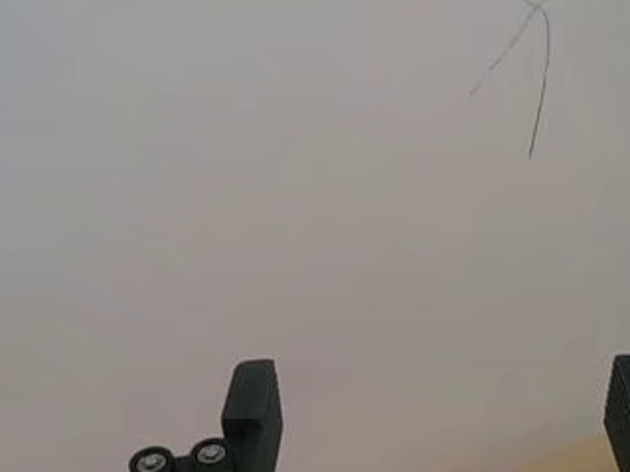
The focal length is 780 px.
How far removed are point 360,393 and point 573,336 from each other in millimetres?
263

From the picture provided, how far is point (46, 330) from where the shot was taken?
0.375 meters

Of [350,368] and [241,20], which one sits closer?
[241,20]

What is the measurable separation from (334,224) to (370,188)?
3.6cm

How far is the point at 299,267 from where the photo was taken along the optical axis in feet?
1.547

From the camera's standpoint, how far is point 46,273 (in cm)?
37.2

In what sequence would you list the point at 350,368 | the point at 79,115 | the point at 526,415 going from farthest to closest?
the point at 526,415
the point at 350,368
the point at 79,115

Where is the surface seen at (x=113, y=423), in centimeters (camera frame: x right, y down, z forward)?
(-10.0, 9.4, 40.1)

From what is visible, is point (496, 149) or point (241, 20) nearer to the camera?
point (241, 20)

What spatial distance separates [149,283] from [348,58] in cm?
17.4

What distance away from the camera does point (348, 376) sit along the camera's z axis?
1.679 feet

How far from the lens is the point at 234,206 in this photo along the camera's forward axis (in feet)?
1.425

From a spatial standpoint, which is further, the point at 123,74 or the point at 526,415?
the point at 526,415

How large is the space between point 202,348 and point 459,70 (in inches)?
9.91

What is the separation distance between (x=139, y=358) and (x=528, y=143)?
341 mm

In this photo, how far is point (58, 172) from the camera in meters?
0.372

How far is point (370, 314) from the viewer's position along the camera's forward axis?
51.9 centimetres

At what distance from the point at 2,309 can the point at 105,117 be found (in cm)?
9.7

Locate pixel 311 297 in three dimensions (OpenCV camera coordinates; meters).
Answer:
(-0.001, 0.038, 0.481)

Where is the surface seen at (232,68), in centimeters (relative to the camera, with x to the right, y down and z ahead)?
(-4.1, -8.5, 41.9)

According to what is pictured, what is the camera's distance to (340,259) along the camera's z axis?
49.4cm

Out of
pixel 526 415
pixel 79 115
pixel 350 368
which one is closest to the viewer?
pixel 79 115

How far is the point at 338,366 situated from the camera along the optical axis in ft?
1.655
